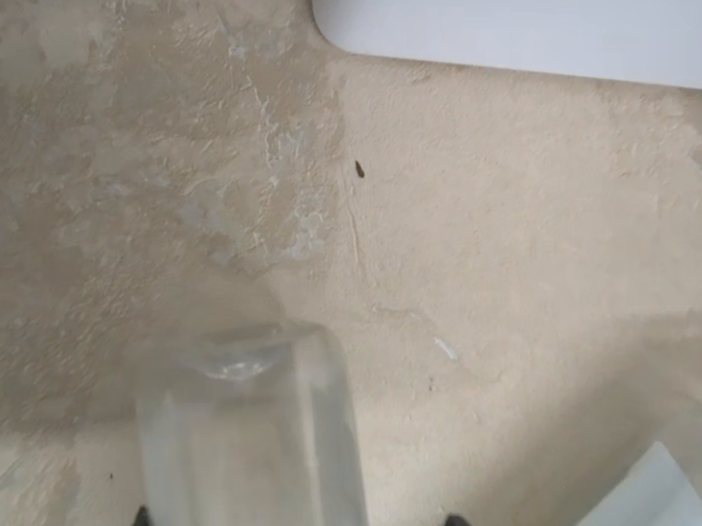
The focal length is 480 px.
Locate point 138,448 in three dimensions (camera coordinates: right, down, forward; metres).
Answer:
(-0.063, 0.051, 0.136)

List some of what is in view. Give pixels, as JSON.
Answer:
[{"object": "clear bottle", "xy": [256, 518]}]

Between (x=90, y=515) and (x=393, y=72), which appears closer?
(x=90, y=515)

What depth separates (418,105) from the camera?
0.164 meters

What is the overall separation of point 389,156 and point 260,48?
53 mm

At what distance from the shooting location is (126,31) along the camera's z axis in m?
0.143

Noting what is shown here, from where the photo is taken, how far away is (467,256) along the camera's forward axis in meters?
0.164

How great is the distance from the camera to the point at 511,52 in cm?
15.4

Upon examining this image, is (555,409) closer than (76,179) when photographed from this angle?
No

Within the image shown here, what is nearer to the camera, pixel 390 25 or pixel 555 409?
pixel 390 25

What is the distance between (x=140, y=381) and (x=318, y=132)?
91 millimetres

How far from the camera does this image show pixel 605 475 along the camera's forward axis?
0.172 metres

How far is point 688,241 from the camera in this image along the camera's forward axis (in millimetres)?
185

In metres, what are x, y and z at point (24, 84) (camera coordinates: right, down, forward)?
(-0.098, -0.050, 0.135)

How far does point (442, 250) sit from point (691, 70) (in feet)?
0.318

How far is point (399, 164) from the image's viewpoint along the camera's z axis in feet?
0.528

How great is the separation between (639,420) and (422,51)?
136 mm

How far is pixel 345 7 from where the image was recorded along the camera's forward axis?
134 mm
